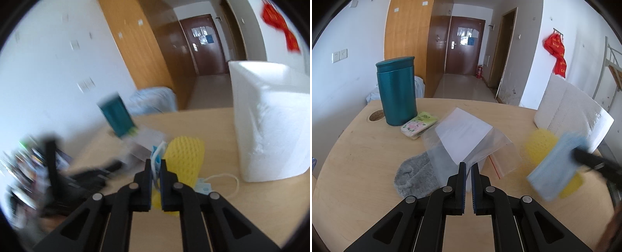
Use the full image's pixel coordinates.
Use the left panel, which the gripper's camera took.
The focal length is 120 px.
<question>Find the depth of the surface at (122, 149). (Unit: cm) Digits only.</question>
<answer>35.7</answer>
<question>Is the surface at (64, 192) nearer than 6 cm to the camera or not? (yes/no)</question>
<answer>no</answer>
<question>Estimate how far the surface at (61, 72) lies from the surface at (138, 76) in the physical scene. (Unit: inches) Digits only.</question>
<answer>42.1</answer>
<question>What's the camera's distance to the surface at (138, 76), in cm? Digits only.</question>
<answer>157.6</answer>
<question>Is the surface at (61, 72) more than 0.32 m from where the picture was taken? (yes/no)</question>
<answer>yes</answer>
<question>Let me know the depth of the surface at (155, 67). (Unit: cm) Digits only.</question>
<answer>140.0</answer>
